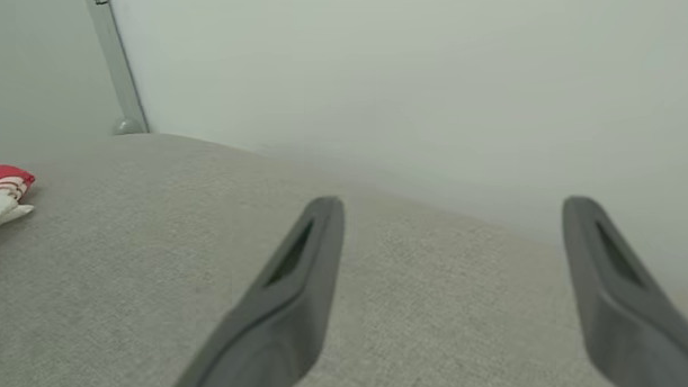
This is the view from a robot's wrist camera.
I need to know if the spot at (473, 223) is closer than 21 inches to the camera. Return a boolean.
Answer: True
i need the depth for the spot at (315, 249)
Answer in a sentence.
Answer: The camera sees the spot at (315, 249) at a depth of 3.8 inches.
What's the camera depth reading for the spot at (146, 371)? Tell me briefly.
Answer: The depth of the spot at (146, 371) is 11.5 inches.
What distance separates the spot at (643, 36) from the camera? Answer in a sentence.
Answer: From the lens, the spot at (643, 36) is about 16.1 inches away.
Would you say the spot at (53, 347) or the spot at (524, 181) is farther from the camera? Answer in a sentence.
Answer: Of the spot at (53, 347) and the spot at (524, 181), the camera is farther from the spot at (524, 181).
